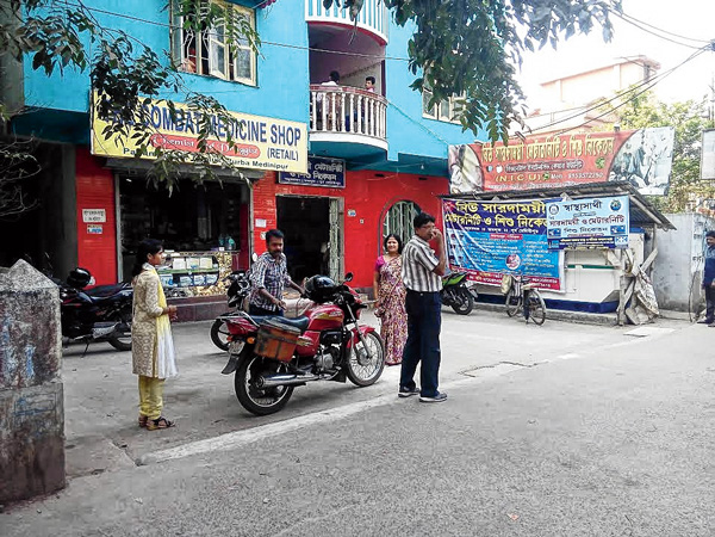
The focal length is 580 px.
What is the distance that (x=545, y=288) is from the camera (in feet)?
38.2

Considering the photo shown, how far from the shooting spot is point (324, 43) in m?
14.2

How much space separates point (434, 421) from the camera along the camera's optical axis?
15.5 ft

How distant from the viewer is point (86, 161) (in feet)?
32.0

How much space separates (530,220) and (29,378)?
10.1 meters

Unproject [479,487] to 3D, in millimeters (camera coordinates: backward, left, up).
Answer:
(-3432, -724, -1296)

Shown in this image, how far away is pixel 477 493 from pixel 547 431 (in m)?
1.33

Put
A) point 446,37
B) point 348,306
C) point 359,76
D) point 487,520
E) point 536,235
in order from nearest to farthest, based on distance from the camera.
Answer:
1. point 487,520
2. point 446,37
3. point 348,306
4. point 536,235
5. point 359,76

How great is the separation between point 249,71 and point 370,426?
27.5 feet

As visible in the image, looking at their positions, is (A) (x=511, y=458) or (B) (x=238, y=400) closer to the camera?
(A) (x=511, y=458)

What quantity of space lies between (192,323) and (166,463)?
7082 millimetres

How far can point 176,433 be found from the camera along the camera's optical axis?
15.4 ft

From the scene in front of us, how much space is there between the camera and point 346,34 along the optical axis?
44.0ft

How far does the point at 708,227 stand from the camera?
40.4 feet

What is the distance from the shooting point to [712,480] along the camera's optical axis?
3.52 m

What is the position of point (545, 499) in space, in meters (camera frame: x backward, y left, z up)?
(-3.26, -1.06, -1.30)

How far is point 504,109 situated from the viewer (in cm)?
499

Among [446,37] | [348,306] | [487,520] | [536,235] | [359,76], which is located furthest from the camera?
[359,76]

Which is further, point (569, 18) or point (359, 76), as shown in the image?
point (359, 76)

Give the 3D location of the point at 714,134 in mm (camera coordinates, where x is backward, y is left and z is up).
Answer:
(-13188, -8126, 3052)

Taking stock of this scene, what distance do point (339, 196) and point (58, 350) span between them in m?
10.5

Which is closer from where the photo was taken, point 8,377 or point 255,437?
point 8,377

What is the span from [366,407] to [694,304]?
9478mm
